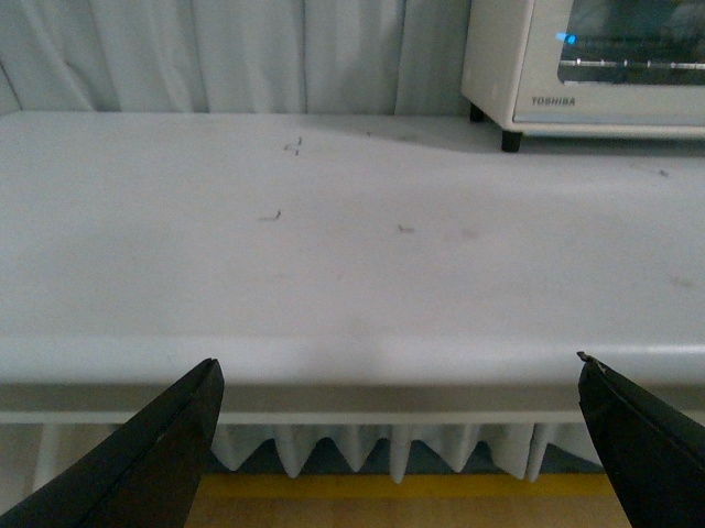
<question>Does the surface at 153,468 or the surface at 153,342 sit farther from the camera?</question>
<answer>The surface at 153,342.</answer>
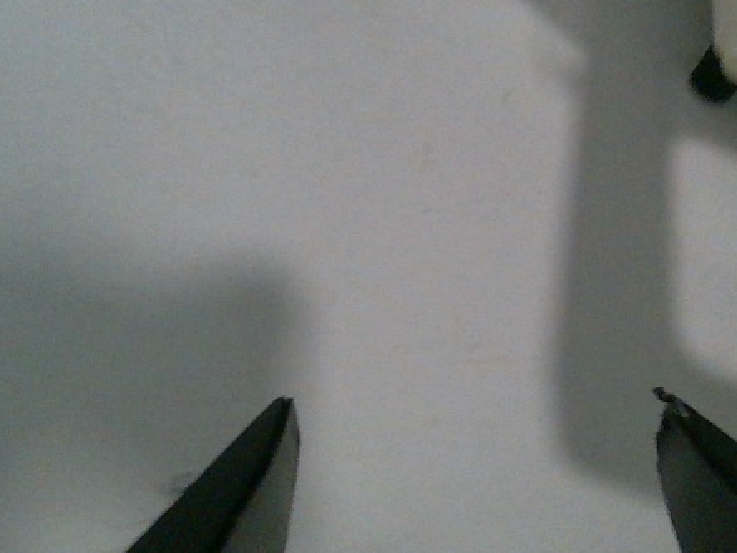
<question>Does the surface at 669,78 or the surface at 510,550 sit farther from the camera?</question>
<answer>The surface at 669,78.</answer>
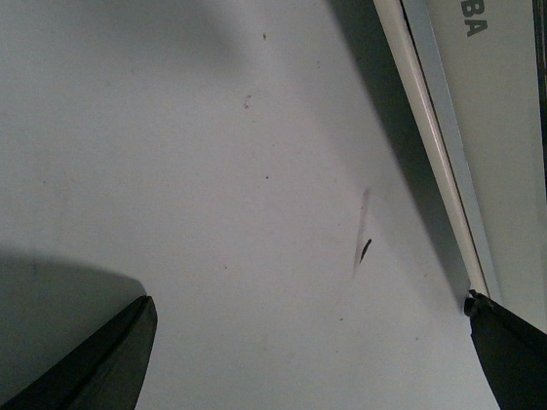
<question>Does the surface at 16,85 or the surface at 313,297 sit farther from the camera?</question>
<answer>The surface at 313,297.</answer>
